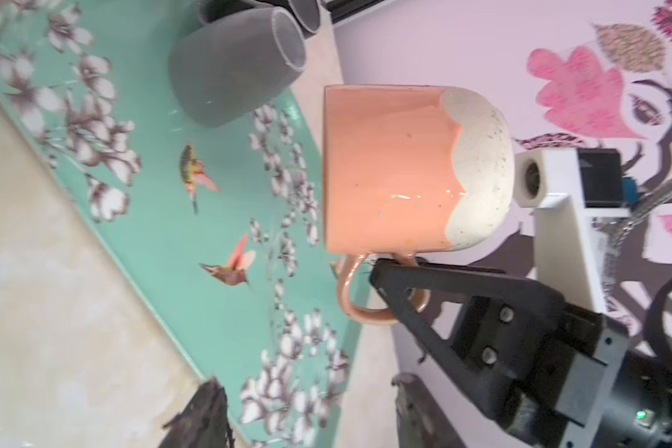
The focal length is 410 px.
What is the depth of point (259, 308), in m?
0.39
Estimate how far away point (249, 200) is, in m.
0.41
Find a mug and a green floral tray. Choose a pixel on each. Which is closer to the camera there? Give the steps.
Mug: at (420, 165), depth ~ 19.6 cm
Green floral tray: at (200, 204), depth ~ 35.1 cm
Compare the depths: 19.6 < 35.1
Closer: mug
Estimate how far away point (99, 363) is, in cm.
25.3
